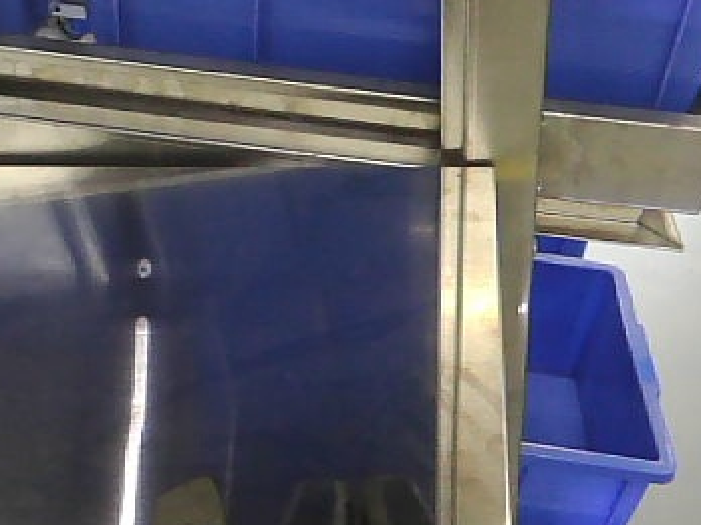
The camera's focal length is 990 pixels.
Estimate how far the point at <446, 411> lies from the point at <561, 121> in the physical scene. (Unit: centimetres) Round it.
Around 30 centimetres.

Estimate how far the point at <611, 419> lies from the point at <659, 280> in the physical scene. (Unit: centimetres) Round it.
Around 77 centimetres.

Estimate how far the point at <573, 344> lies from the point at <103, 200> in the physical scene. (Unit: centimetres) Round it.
Around 90 centimetres.

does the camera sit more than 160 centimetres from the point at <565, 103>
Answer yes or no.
no

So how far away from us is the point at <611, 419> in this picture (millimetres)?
Roughly 1213 millimetres from the viewpoint.

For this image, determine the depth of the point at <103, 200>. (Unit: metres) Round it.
The point at <103, 200> sits about 0.64 metres away.

